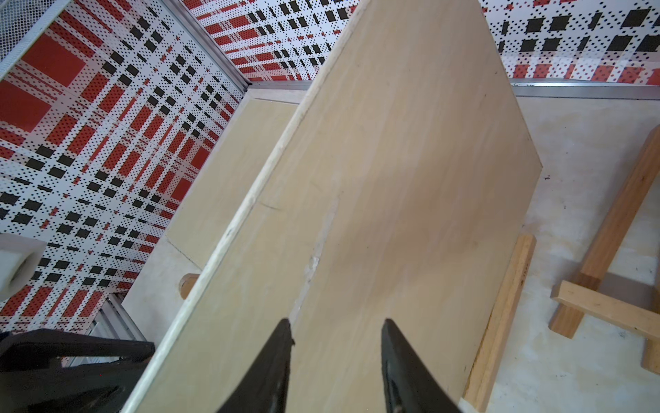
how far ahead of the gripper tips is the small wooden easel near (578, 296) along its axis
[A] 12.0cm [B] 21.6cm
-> [A] 12.0cm
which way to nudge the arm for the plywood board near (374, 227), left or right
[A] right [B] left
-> [A] right
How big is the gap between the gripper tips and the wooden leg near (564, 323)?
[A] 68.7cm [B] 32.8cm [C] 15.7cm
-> [B] 32.8cm
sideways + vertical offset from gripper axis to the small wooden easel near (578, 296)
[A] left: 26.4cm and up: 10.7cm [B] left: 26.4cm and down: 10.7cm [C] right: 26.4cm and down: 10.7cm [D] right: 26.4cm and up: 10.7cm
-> [C] right: 26.4cm and down: 10.7cm
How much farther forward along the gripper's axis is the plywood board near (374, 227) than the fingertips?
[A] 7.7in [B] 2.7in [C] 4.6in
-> [B] 2.7in
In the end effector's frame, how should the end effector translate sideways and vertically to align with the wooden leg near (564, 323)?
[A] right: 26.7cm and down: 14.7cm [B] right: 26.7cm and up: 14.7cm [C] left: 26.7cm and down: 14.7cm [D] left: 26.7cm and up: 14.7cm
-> [A] right: 26.7cm and down: 14.7cm
